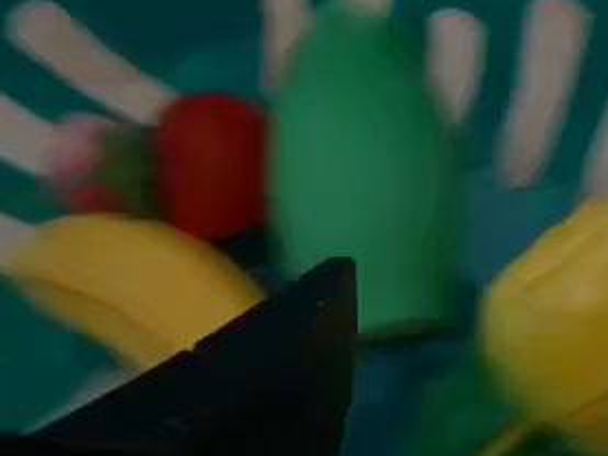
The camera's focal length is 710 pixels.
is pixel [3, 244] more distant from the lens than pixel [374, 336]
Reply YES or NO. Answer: YES
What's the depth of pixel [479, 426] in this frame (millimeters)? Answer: 164 millimeters
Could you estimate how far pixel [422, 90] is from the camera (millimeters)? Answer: 186 millimeters
